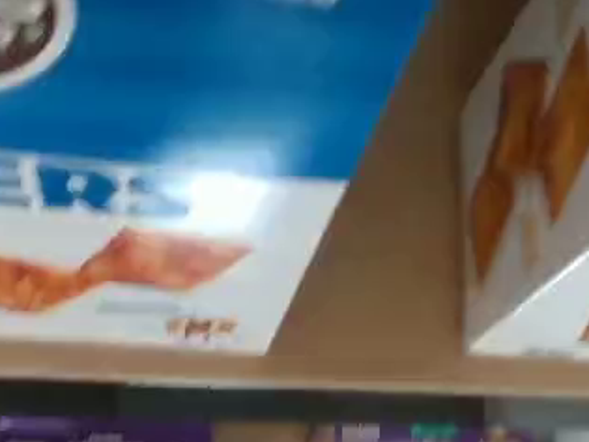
Query: How far away from the viewer does the spot at (344, 115) sit? Answer in m.
Result: About 0.162 m.
Query: What's the distance to the spot at (346, 191) from the camera position? Answer in m.
Result: About 0.332 m.
Query: Measure the spot at (346, 191) to the spot at (2, 266), straight line. Answer in m.
Result: About 0.123 m.
Query: Let me know the depth of the spot at (313, 176). Answer in m.
Result: About 0.185 m.
Query: Which would the camera see as farther away: the spot at (432, 193) or the spot at (101, 296)?
Result: The spot at (432, 193).
Query: Please give distance of the spot at (313, 176) from the spot at (309, 257). Answer in m.
Result: About 0.044 m.
Query: What depth would a depth sensor at the camera report for the spot at (2, 266)? Answer in m.
Result: About 0.236 m.
Query: Taking 0.1 m as the threshold, is the spot at (309, 257) beyond it from the camera? (yes/no)
Result: Yes.
